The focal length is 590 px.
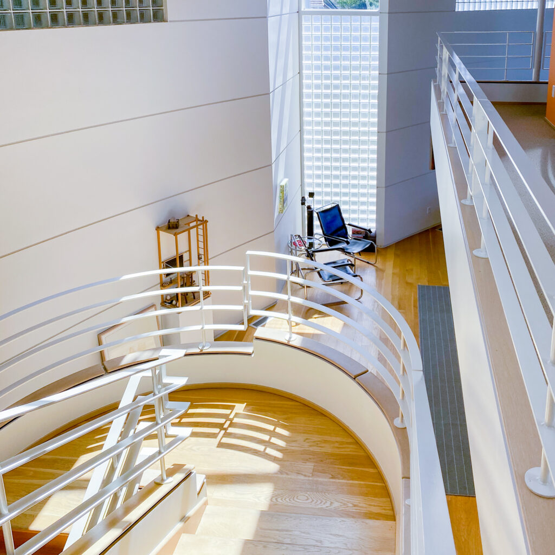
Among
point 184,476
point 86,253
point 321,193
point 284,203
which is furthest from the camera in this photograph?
point 321,193

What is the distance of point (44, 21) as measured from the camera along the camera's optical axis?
4.55m

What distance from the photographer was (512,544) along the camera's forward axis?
145cm

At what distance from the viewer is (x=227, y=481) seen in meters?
4.26

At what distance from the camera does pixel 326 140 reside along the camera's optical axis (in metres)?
9.51

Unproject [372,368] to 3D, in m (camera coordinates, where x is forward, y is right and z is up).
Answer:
(6.29, 1.01, -0.98)

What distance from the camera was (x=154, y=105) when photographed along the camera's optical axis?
18.5 ft

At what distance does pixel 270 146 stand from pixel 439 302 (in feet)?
9.83

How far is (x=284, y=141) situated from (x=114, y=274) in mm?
3580

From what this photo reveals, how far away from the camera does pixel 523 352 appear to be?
1.51m

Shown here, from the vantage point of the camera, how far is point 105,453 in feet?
9.18

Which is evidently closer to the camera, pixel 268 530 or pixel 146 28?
pixel 268 530

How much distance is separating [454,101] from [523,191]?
153 cm

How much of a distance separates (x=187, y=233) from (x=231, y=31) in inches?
87.9

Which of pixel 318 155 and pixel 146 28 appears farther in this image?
pixel 318 155

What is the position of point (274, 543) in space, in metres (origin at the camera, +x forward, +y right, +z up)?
(3.61, -0.02, -1.63)

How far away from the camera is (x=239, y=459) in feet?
14.7

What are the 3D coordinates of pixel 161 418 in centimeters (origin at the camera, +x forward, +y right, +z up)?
(324, -64, -78)

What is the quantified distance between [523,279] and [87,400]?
4.26m

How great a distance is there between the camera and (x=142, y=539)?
3.15 meters

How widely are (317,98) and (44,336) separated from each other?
6115 mm

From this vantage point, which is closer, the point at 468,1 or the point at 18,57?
the point at 18,57

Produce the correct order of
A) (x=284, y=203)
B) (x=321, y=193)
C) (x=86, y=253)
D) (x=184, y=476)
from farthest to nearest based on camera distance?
(x=321, y=193) → (x=284, y=203) → (x=86, y=253) → (x=184, y=476)
